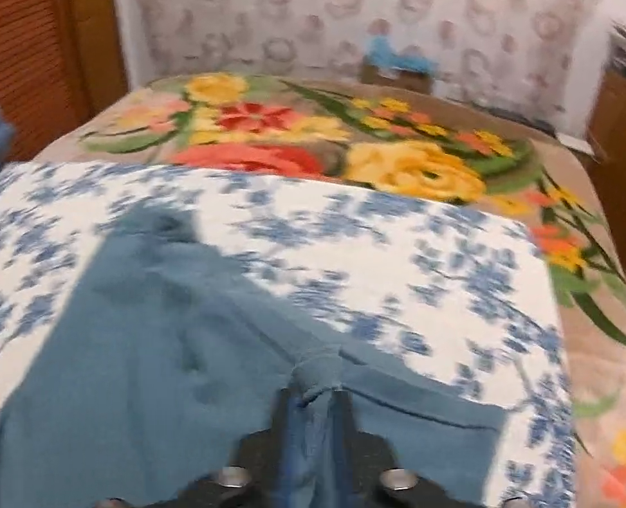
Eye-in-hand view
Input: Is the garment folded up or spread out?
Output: mostly spread out
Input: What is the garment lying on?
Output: a white cloth with blue flowers
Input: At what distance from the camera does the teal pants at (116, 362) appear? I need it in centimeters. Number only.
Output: 16.5
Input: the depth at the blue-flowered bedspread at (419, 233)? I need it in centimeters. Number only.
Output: 26.1
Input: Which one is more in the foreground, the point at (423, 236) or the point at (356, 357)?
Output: point at (356, 357)
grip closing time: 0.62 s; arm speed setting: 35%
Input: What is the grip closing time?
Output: 0.62 s
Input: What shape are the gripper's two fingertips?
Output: They are narrow and upright, like two short prongs.
